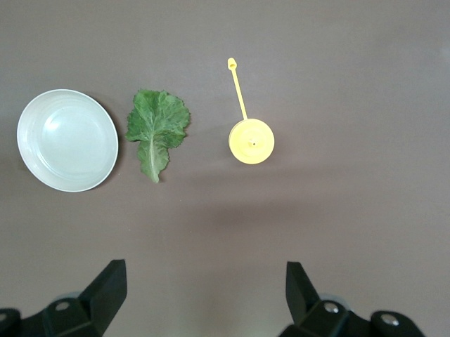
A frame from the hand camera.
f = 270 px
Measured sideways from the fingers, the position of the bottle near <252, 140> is 47 mm to the right.
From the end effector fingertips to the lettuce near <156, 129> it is 398 mm.
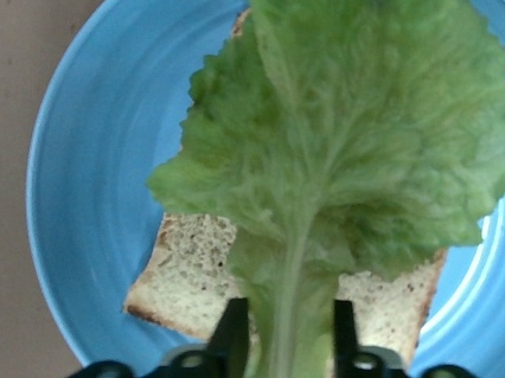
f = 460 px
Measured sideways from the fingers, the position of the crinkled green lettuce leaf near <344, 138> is 17 mm to the right.
